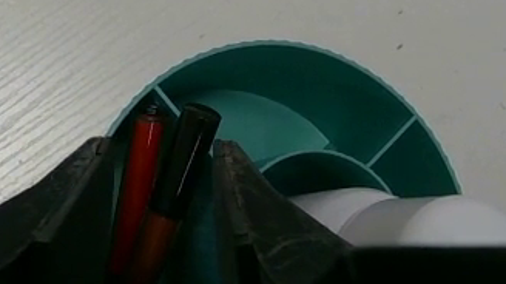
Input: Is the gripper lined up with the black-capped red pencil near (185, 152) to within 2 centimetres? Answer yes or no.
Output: no
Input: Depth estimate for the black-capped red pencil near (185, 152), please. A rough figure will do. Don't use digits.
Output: nineteen centimetres
